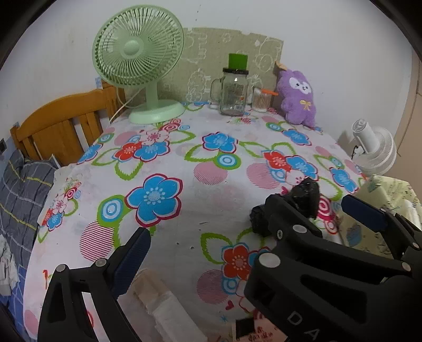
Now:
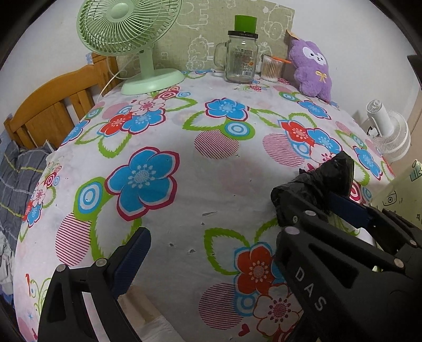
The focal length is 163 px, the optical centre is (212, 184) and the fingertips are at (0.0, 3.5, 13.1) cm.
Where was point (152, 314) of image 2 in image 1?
[163, 289]
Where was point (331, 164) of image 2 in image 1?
[299, 188]
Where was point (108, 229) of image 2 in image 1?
[129, 233]
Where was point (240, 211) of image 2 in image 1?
[226, 221]
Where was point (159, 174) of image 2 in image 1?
[168, 195]
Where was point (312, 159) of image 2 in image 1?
[287, 183]
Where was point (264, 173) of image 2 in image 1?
[245, 195]
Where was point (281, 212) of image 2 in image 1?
[255, 222]
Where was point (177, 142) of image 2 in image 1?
[180, 171]
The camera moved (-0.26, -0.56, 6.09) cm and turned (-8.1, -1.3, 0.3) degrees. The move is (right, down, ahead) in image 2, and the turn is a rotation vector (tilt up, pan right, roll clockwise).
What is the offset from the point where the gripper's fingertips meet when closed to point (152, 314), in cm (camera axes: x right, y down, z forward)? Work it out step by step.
Same point in image 1: (163, 289)
Lens distortion: too large to triangulate
Depth ≈ 7.5 cm
Right of the camera ≈ -3.9 cm
Down from the camera ≈ 8.5 cm
Offset = (right, down, depth) - fingertips = (-3.9, 8.5, 7.5) - (0.0, 3.5, 13.1) = (-3.9, 5.0, -5.6) cm
Would the fingertips close on that exact spot? no
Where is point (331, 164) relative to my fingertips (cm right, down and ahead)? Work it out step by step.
Same point in image 1: (299, 188)
Lens distortion: too large to triangulate
Depth ≈ 12.5 cm
Right of the camera ≈ 11.4 cm
Down from the camera ≈ -1.9 cm
Offset = (right, down, depth) - fingertips = (11.4, -1.9, 12.5) - (0.0, 3.5, 13.1) = (11.4, -5.4, -0.6) cm
Would the fingertips close on that exact spot? no
